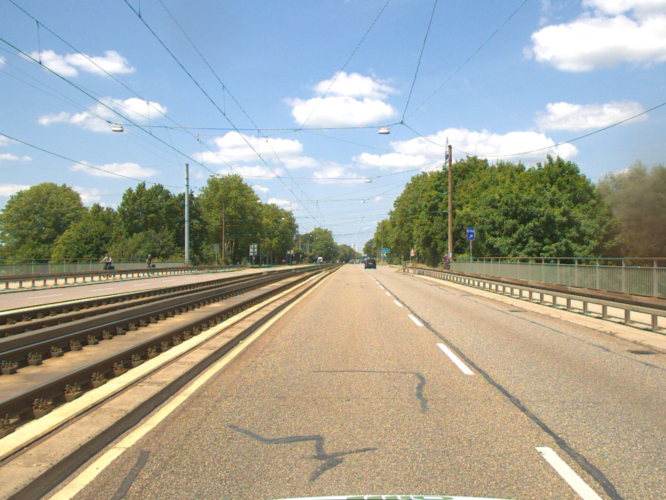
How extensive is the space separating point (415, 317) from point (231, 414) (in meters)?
10.3

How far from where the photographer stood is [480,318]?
16.2 m

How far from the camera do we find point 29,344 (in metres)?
10.9

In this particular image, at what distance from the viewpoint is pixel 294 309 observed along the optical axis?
18431 millimetres

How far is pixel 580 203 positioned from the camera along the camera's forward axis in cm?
5463

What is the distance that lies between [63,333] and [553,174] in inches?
1960

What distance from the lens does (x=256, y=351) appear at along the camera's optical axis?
10.6 m

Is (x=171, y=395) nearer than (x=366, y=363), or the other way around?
(x=171, y=395)

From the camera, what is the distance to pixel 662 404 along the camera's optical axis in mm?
6825

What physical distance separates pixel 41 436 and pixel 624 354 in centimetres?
853

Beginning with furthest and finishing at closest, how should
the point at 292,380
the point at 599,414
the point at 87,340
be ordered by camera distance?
the point at 87,340 → the point at 292,380 → the point at 599,414

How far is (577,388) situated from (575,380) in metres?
0.61

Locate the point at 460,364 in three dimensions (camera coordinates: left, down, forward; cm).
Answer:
(-176, 151, 922)

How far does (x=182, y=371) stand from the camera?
8055 millimetres

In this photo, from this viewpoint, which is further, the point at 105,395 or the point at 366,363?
the point at 366,363

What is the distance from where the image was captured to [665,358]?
989 cm

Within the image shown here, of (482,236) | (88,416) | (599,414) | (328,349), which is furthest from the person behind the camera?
(482,236)

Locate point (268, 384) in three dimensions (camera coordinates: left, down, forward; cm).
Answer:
(75, 149, 783)

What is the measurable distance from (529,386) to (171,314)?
35.4 feet

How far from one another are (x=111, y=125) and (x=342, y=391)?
103 ft

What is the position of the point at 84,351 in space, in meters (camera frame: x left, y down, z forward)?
(3.96, 1.54, 10.96)

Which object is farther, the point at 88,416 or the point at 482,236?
the point at 482,236

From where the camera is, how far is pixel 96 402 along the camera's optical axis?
6.42 m
